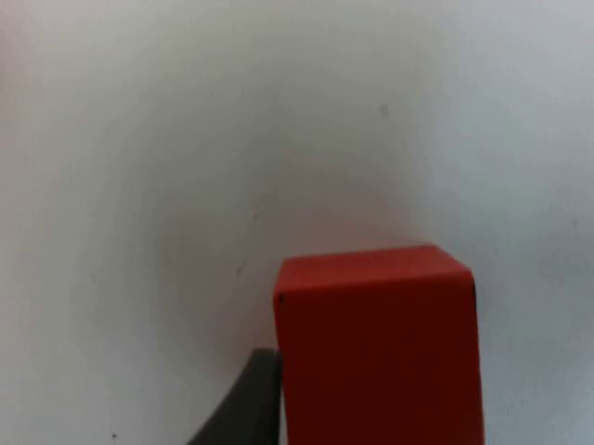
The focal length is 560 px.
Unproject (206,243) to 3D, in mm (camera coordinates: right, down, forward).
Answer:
(-30, 2, 189)

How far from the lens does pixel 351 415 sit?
0.458 feet

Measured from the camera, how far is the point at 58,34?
0.599ft

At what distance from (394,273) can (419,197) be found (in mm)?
48

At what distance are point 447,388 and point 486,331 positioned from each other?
0.056 meters

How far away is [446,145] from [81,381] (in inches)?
5.72

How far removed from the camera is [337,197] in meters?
0.185

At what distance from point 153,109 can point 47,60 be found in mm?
37

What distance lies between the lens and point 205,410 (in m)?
0.194

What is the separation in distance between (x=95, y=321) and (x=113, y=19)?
99 mm

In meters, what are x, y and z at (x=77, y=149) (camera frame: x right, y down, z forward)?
(-0.071, -0.029, 0.186)

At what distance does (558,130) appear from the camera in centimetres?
18.1

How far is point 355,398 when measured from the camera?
0.139m

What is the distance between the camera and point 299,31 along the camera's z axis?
18.1 cm

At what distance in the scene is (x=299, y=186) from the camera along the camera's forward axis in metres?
0.185

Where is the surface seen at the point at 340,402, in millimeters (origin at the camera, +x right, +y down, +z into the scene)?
(11, 40, 139)

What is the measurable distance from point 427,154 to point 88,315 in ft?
0.409

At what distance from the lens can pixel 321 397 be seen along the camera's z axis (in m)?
0.139
